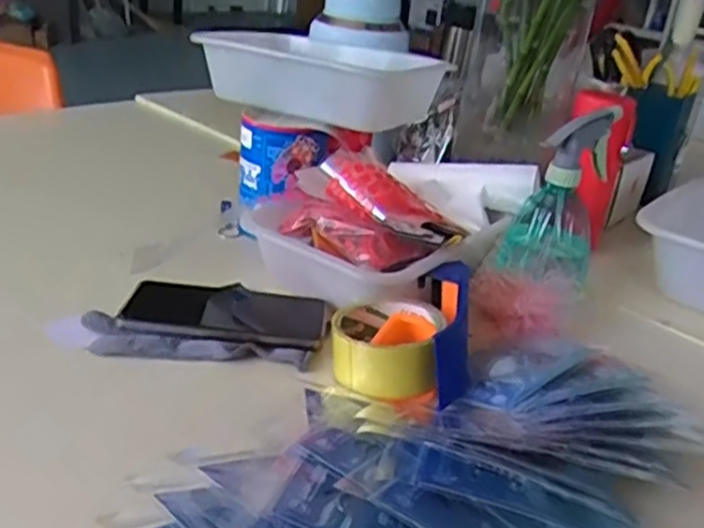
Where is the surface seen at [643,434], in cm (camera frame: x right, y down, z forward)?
(19.2, 11.2, 48.6)

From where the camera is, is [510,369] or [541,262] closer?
[510,369]

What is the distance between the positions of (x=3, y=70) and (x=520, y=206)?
0.865 m

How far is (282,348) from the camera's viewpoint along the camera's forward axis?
22.91 inches

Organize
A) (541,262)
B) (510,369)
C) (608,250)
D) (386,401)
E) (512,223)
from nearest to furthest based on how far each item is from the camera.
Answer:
(386,401) < (510,369) < (541,262) < (512,223) < (608,250)

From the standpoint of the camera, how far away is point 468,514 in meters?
0.405

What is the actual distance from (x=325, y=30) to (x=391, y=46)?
0.093 metres

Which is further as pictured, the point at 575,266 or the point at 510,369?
the point at 575,266

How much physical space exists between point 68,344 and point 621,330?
484 millimetres

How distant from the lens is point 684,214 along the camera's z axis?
876mm

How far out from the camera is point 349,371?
0.550 meters

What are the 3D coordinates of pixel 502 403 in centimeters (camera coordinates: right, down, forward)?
(10.9, 10.1, 53.9)

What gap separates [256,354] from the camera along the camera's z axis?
22.84 inches

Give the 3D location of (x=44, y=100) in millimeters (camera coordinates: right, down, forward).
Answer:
(-484, -257, 1165)

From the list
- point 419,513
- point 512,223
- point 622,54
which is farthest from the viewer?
point 622,54

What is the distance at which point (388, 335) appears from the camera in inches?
23.72

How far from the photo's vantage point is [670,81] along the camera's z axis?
3.415 feet

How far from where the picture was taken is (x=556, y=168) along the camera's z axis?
67.4cm

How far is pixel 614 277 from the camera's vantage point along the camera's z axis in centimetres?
78.9

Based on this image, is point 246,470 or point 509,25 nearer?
point 246,470

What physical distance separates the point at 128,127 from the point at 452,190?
1.816 ft

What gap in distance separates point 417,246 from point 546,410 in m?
0.189

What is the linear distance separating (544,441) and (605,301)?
0.294 m
